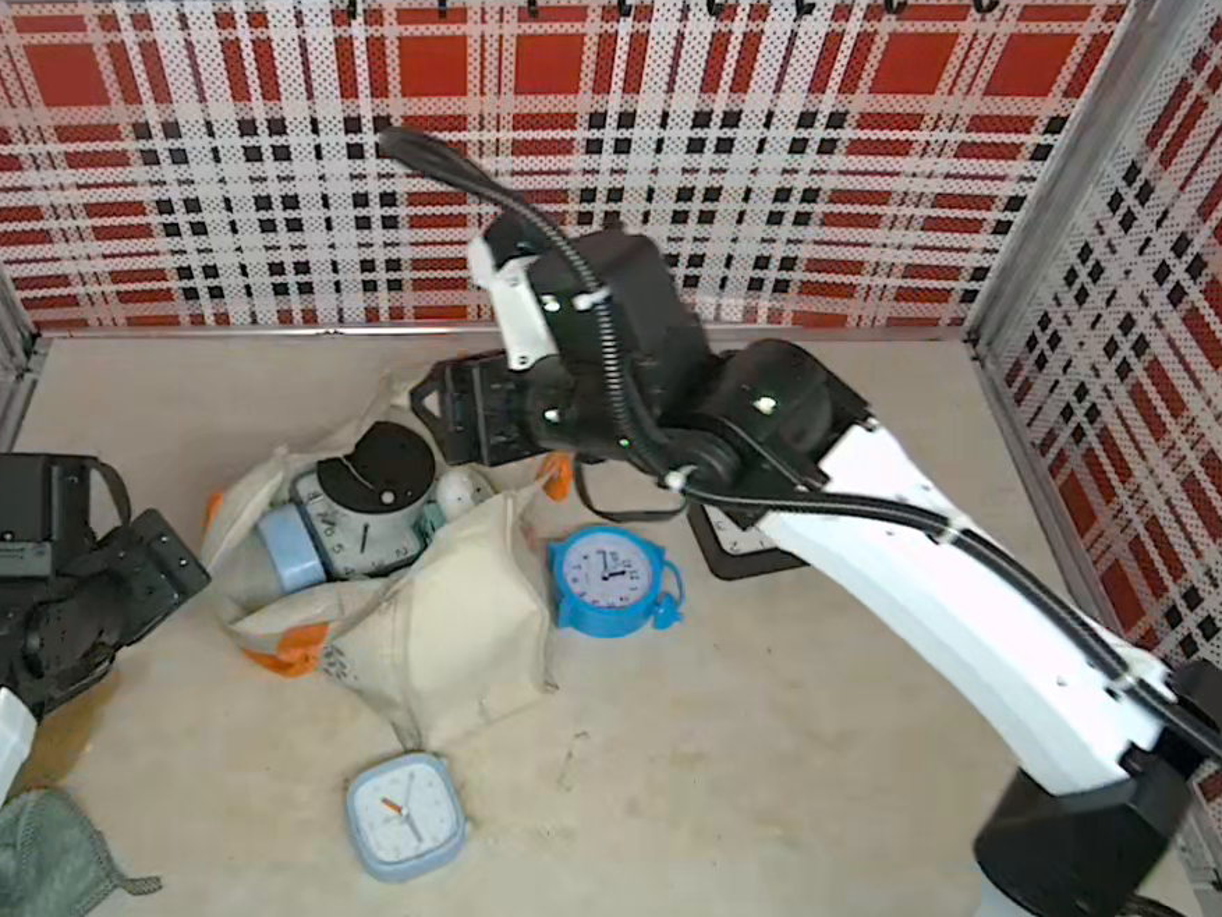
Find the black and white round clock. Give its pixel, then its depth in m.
(381, 477), 0.923 m
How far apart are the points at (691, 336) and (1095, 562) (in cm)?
80.2
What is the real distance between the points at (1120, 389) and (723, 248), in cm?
43.4
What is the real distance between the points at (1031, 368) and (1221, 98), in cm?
37.2
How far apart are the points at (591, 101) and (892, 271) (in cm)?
43.9
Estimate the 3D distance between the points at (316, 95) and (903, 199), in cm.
65.5
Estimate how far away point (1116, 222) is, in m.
1.035
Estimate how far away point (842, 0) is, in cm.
95.6
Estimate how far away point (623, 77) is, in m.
1.024
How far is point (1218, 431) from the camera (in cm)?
89.6
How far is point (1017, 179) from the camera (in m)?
1.109
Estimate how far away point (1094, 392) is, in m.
1.066
